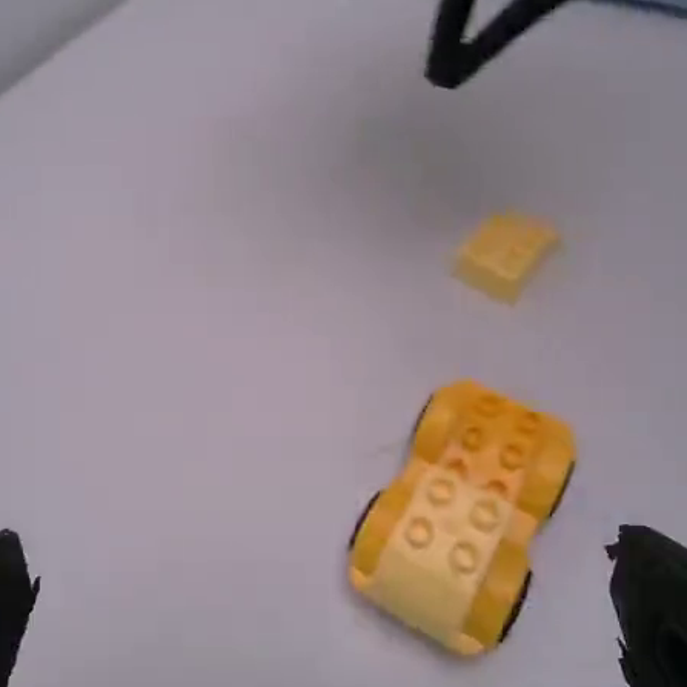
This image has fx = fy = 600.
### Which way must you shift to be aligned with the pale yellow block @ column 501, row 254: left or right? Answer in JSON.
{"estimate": "right"}

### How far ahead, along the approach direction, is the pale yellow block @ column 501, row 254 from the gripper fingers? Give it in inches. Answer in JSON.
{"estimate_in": 8.1}

